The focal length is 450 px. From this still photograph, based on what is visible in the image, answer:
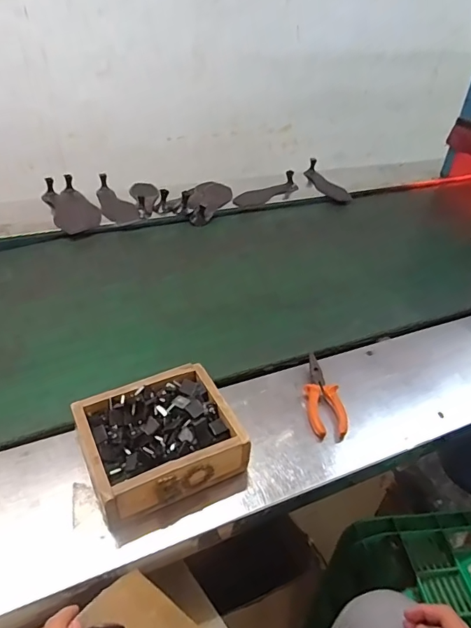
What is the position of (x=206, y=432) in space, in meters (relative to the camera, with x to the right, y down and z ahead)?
(-0.036, 0.144, 0.543)

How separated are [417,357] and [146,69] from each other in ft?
5.358

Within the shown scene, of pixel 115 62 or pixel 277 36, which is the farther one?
pixel 277 36

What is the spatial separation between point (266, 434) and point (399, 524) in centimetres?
32.1

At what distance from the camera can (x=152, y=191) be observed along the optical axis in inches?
48.91

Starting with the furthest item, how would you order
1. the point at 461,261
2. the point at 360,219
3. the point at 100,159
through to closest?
1. the point at 100,159
2. the point at 360,219
3. the point at 461,261

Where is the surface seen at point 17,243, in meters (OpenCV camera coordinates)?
(-0.490, -0.159, 1.000)

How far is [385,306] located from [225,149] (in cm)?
148.4

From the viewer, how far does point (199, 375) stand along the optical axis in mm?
615

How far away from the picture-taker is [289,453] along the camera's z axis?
23.39 inches

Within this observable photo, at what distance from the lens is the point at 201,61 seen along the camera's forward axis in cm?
191.1

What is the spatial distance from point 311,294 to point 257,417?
0.378 metres

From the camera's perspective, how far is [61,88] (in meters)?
1.702

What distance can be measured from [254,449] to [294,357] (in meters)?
0.213

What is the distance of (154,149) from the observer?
1.977 m

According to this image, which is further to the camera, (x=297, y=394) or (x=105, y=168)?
(x=105, y=168)

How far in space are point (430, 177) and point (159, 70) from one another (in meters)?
1.150

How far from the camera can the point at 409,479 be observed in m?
1.191

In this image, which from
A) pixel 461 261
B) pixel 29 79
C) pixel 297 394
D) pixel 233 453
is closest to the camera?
pixel 233 453

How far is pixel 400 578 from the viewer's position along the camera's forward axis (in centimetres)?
70.7

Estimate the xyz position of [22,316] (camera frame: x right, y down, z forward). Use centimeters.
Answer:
(-39.4, 0.5, 82.1)

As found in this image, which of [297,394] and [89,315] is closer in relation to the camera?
[297,394]

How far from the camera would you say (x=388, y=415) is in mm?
662
